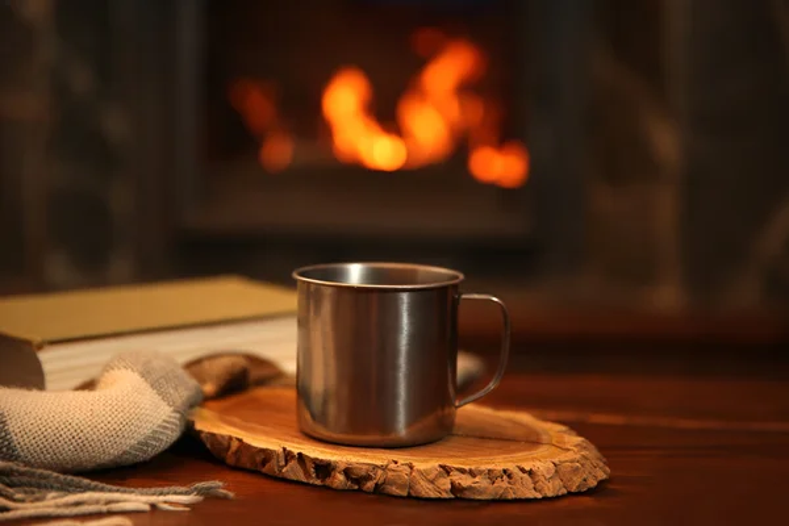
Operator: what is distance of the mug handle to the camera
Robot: 0.780 m.
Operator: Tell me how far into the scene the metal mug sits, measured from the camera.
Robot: 0.737 m.
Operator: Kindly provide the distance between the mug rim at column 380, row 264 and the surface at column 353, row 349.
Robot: 0.086 m.
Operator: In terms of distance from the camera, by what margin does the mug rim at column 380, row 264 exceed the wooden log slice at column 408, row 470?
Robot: 0.106 m.
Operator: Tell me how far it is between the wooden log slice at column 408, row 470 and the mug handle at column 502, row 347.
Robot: 0.099 m.
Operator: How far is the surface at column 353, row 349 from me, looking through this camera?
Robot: 0.739 m.
